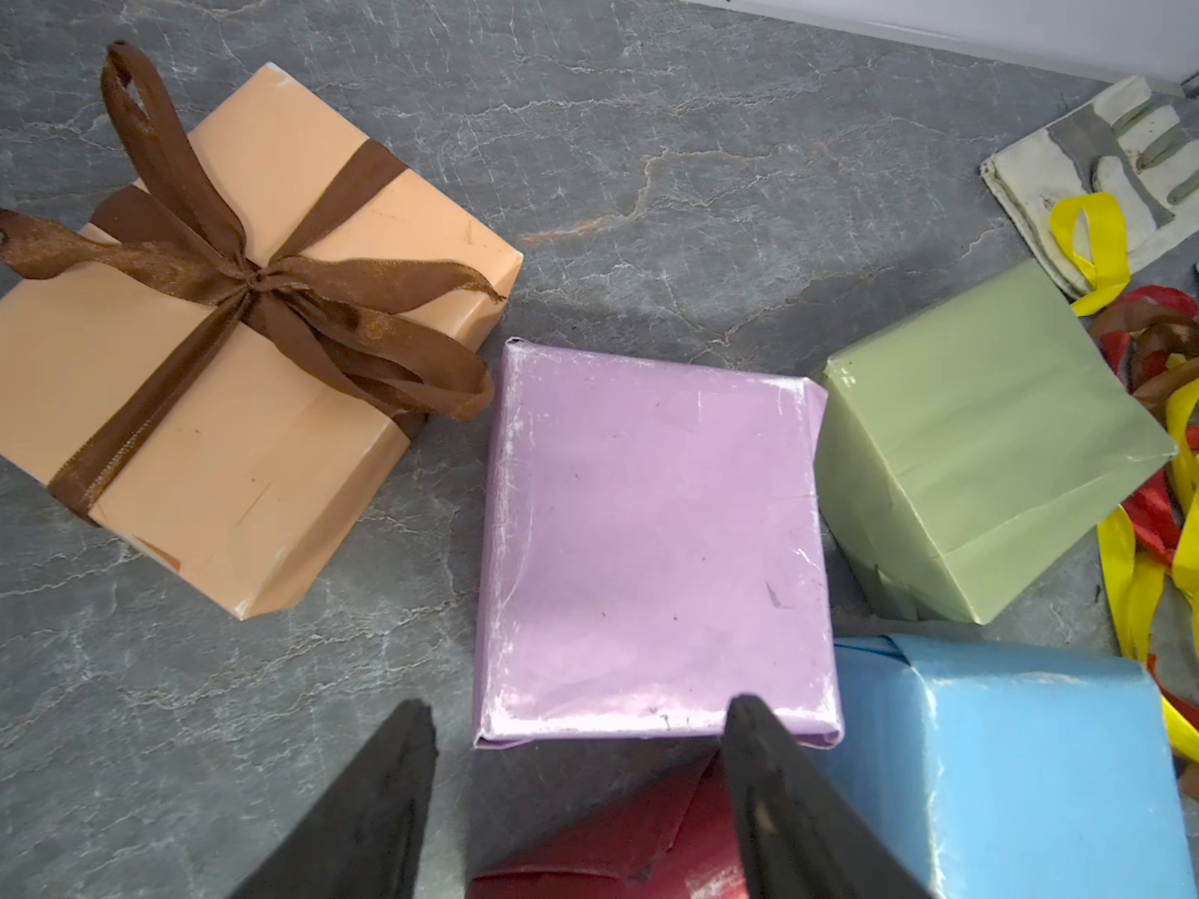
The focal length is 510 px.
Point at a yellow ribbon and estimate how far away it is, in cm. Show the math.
Position in the image: (1104, 270)
Opposite edges: (1079, 196), (1109, 302)
Span in pixels = sqrt((1109 - 1079)^2 + (302 - 196)^2) = 110 px
True span: about 8.0 cm
Distance from the camera = focal length * true span / span in pixels = 510 * 8.0 / 110 = 37.1 cm
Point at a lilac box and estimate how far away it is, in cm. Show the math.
Position in the image: (655, 597)
Opposite edges: (486, 542), (820, 543)
Span in pixels = sqrt((820 - 486)^2 + (543 - 542)^2) = 334 px
True span: about 12.7 cm
Distance from the camera = focal length * true span / span in pixels = 510 * 12.7 / 334 = 19.4 cm
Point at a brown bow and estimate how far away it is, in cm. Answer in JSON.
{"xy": [325, 310], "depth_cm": 19.1}
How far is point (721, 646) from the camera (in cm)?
17.9
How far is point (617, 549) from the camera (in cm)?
18.3
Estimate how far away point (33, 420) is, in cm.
16.6
